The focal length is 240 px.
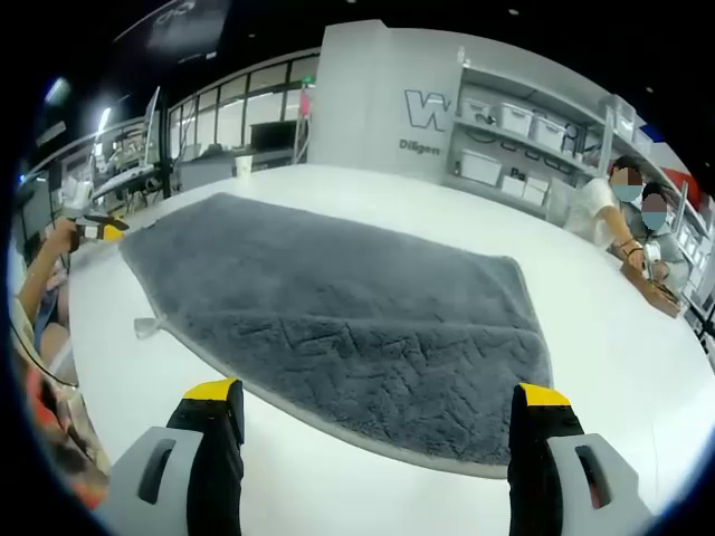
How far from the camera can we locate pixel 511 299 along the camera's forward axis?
24.8cm

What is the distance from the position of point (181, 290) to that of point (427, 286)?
0.277m

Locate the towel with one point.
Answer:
(335, 296)

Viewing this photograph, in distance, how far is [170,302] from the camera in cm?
18.2

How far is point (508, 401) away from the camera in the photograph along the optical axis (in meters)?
0.141

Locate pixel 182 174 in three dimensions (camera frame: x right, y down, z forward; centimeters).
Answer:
(-233.9, -130.6, 204.2)

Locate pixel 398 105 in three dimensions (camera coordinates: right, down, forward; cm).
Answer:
(31.9, -196.3, 213.3)

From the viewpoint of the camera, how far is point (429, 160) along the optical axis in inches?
93.23

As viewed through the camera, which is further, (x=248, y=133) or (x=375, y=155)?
(x=248, y=133)

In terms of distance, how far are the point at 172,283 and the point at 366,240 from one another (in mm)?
269

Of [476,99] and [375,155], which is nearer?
[476,99]

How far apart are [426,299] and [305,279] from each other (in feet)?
0.418

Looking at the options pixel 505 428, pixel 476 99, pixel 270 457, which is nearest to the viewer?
pixel 270 457

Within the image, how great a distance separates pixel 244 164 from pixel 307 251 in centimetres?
72.2

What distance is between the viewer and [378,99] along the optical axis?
2139 millimetres

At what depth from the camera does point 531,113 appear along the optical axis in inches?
49.08

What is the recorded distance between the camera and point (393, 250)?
31.6cm

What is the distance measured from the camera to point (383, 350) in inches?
6.92
